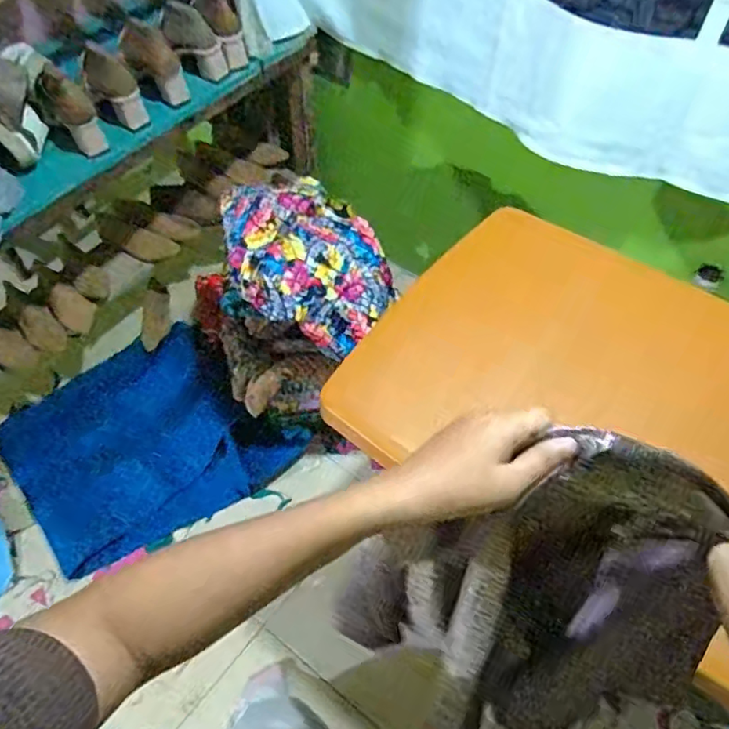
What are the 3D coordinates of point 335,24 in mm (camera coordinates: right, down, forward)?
(-60, -701, 1304)

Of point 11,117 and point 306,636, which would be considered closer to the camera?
point 11,117

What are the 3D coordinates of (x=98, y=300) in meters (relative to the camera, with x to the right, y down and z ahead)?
(-0.687, -0.153, 1.527)

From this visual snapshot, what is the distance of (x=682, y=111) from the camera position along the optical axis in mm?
1005

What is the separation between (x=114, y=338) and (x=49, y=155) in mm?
577

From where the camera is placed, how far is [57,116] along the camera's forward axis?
1.12 metres

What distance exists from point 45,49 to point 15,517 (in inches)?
39.88

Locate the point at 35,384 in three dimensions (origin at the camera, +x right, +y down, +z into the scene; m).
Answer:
(-0.847, 0.062, 1.499)

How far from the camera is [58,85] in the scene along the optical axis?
110.4 centimetres

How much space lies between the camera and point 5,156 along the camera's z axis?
1072 millimetres

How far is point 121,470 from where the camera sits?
140.7 centimetres

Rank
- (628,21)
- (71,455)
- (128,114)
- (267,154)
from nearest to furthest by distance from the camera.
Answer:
1. (628,21)
2. (128,114)
3. (71,455)
4. (267,154)

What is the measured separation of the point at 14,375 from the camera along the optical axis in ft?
4.78

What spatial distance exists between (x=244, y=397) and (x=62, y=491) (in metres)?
0.56

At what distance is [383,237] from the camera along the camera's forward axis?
157.4cm

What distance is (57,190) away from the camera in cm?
110.5

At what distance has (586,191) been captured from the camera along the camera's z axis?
1.38 m

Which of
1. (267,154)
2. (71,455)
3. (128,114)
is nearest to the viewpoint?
(128,114)

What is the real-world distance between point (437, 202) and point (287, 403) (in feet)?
2.07

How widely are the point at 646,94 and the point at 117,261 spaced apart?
1.25m

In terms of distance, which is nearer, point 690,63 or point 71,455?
point 690,63

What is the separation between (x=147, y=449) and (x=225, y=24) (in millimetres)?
942

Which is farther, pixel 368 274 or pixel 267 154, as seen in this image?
pixel 267 154
